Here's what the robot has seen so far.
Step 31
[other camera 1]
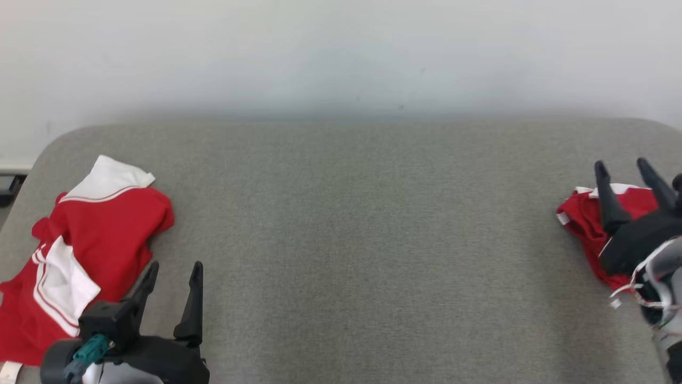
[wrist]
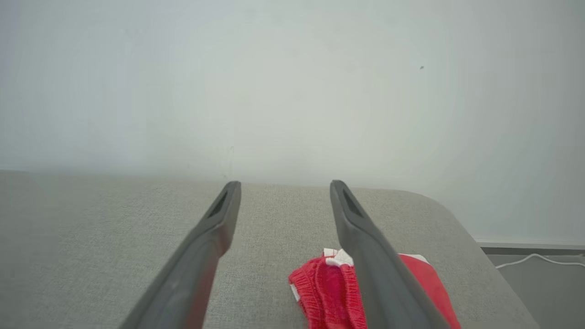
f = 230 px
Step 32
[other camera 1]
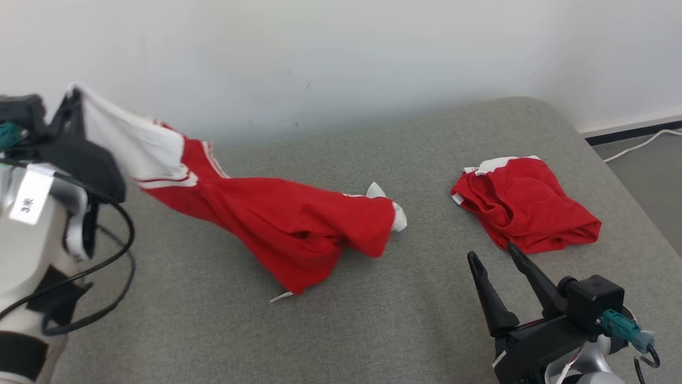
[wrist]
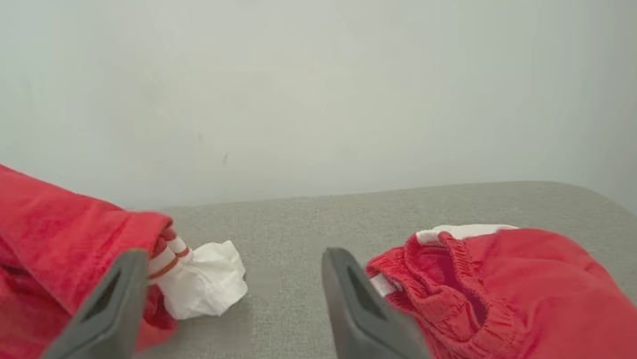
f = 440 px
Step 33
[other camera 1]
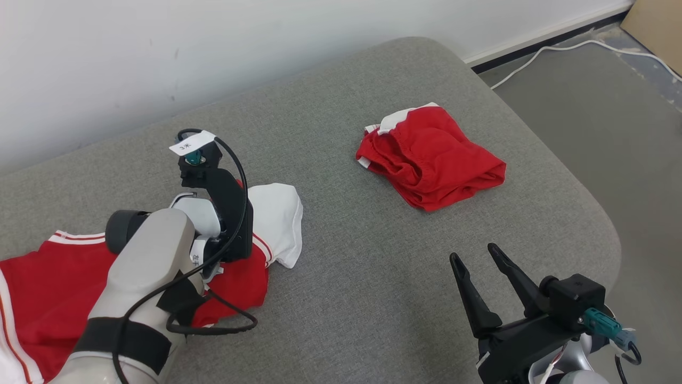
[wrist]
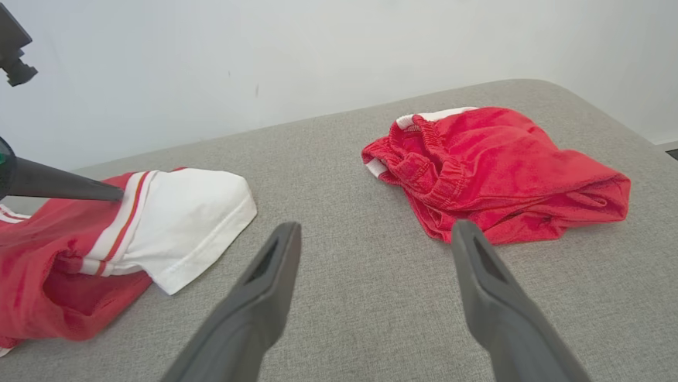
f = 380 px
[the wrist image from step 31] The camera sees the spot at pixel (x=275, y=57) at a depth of 16.6 in.
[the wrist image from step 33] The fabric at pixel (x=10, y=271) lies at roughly 11.2 in from the camera.
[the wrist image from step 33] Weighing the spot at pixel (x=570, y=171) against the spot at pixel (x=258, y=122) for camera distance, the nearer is the spot at pixel (x=570, y=171).
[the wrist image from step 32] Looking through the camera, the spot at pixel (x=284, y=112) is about 24.4 in away.
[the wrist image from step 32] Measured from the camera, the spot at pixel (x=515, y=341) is 9.9 in away.
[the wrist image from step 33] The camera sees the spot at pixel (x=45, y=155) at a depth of 26.7 in.
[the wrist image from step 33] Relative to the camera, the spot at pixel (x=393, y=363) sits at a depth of 8.7 in.
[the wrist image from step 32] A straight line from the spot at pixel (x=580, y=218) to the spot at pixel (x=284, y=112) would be 14.3 in long.
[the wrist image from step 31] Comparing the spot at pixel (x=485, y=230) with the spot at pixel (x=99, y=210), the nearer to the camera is the spot at pixel (x=99, y=210).
